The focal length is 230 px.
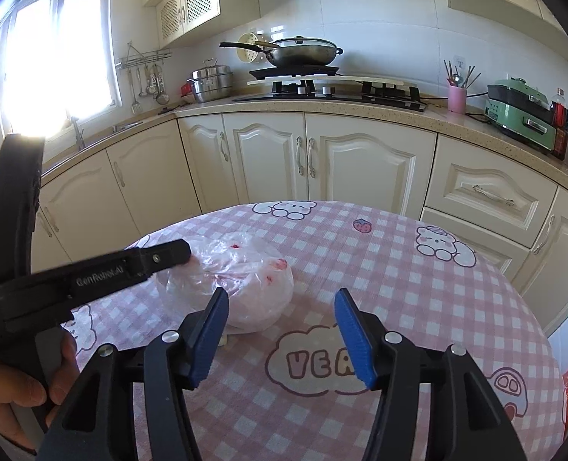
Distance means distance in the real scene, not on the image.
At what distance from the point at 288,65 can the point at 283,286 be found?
94.6 cm

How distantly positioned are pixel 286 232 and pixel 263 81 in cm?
85.5

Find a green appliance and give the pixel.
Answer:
[519, 111]

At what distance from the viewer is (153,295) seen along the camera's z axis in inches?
7.77

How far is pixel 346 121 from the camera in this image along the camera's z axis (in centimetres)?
60.2

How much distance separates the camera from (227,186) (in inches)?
44.90

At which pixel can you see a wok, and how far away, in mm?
(299,54), 750 mm

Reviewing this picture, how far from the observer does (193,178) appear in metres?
1.309

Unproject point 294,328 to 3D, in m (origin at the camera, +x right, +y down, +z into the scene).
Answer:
(0.008, 0.074, 0.166)

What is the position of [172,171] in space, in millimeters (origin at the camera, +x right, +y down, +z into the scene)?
(-631, -338, 1190)

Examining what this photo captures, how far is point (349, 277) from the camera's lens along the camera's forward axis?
200mm

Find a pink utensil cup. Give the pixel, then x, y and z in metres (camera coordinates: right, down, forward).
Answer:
[456, 95], at (0.675, -0.528, 0.602)

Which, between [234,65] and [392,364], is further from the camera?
[234,65]

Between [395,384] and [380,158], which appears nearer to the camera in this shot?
[395,384]

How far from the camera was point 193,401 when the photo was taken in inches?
4.71

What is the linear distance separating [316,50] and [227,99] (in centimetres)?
56.4

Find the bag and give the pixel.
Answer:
(251,282)

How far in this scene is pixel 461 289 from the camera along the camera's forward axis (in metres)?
0.166

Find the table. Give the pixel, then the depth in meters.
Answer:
[413,289], 0.178 meters

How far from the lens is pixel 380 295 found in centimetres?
18.0

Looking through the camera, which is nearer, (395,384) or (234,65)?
(395,384)

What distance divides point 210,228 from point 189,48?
1958mm

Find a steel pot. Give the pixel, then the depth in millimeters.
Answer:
(209, 83), 1213 millimeters
